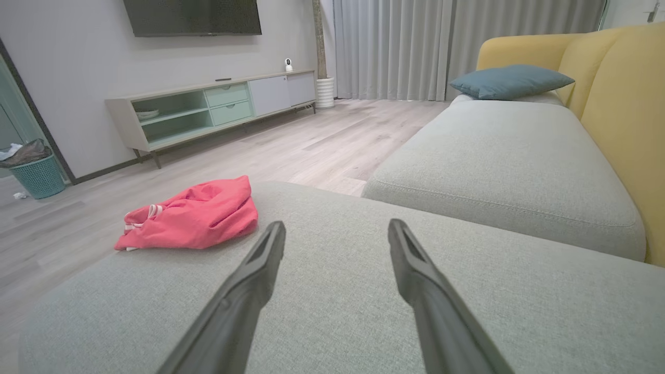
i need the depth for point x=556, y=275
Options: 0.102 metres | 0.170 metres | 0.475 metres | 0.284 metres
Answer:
0.284 metres
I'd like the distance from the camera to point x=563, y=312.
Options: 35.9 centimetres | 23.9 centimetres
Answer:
23.9 centimetres
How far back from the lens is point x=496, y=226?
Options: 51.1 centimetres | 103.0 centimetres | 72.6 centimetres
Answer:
51.1 centimetres
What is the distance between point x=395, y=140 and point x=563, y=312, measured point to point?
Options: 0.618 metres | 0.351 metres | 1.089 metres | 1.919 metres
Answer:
1.919 metres
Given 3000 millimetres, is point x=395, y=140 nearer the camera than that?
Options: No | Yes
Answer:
Yes
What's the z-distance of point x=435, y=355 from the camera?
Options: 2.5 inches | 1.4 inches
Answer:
2.5 inches
